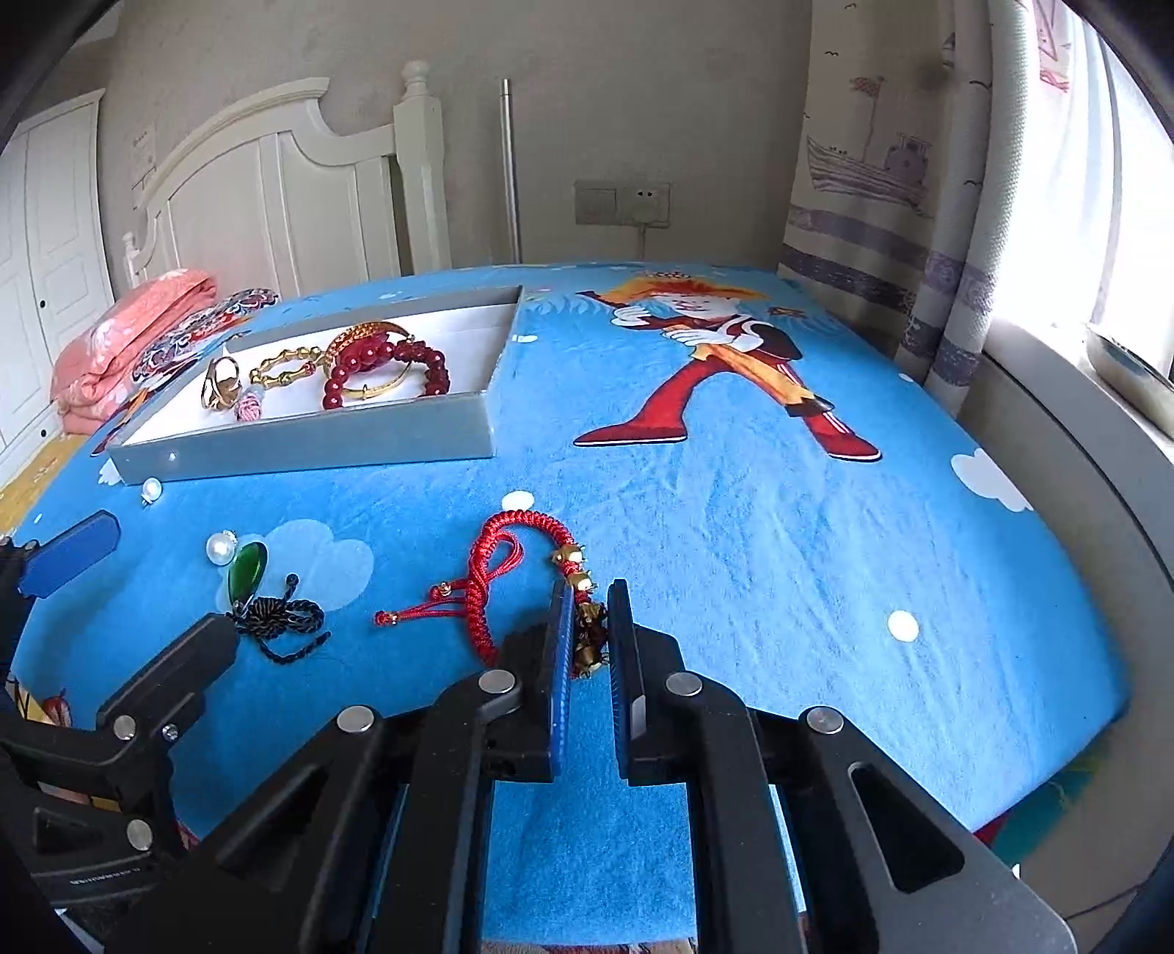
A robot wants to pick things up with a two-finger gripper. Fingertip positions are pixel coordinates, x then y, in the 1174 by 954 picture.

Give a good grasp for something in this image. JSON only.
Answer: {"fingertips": [[183, 600], [274, 506]]}

